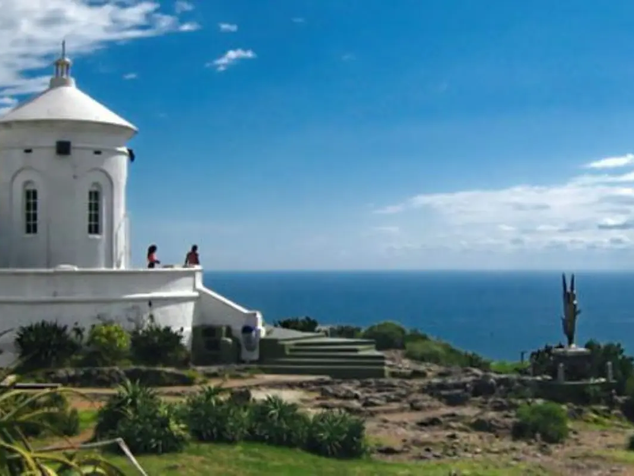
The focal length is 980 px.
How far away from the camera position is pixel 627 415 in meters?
25.3

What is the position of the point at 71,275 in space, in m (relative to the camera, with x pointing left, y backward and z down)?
(6.35, -25.53, 0.98)

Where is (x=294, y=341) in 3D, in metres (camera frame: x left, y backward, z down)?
(0.62, -27.21, 2.87)

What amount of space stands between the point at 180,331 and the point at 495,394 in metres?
8.55

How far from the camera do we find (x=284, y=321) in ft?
111

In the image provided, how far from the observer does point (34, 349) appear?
24.1m

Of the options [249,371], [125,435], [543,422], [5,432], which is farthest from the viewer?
[249,371]

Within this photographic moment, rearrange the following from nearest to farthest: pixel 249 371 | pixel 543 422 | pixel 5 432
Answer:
pixel 5 432
pixel 543 422
pixel 249 371

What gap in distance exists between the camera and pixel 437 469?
17257mm

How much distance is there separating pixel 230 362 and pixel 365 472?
10.5m

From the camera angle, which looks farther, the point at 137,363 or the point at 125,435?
the point at 137,363

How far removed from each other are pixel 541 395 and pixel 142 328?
1060cm

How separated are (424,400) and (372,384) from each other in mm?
1437

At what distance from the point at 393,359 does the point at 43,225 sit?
1104 cm

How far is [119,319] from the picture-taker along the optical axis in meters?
26.0

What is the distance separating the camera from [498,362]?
3708 centimetres

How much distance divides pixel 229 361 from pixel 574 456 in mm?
10462

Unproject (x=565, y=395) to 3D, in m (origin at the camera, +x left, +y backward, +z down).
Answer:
(-6.46, -25.52, 4.10)

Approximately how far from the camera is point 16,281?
82.9ft

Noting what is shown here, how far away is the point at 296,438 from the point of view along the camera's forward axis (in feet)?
58.5

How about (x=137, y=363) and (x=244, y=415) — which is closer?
(x=244, y=415)

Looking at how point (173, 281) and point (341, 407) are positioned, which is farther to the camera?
point (173, 281)

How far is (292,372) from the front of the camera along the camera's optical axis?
84.2ft
